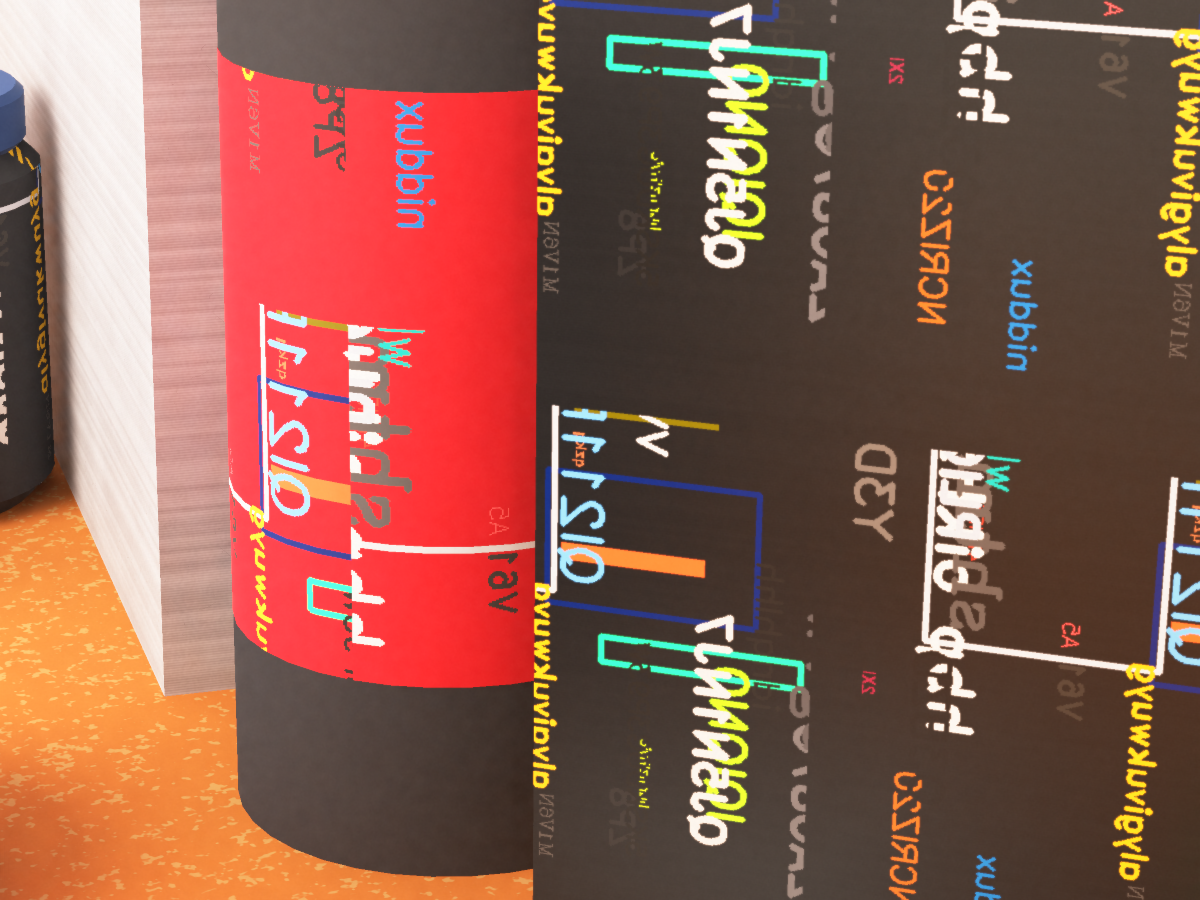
Comparing the spot at pixel (10,591) and the spot at pixel (791,659), the smaller distance from the camera belongs to the spot at pixel (791,659).
The distance from the spot at pixel (883,381) to the spot at pixel (10,591) is 356 millimeters.
Of the spot at pixel (883,381) and the spot at pixel (533,207), the one farther from the camera is the spot at pixel (533,207).
Measured from the camera, the spot at pixel (859,705) is 443 millimeters away.
Looking through the camera, the spot at pixel (889,271) is about 421 millimeters away.
